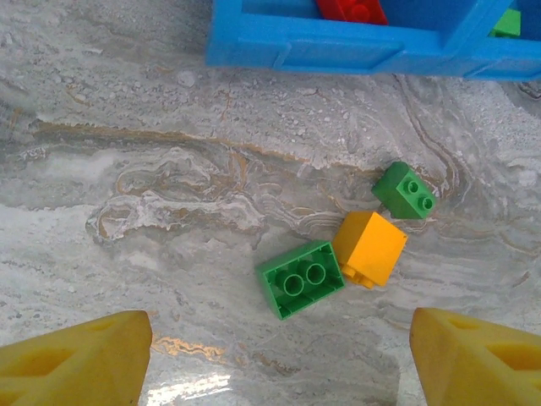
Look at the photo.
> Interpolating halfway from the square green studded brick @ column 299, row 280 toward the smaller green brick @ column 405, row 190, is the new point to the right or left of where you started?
right
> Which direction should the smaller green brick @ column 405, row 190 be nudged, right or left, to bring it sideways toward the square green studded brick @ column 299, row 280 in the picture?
left
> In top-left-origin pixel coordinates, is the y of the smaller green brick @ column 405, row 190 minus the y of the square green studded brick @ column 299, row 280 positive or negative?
negative
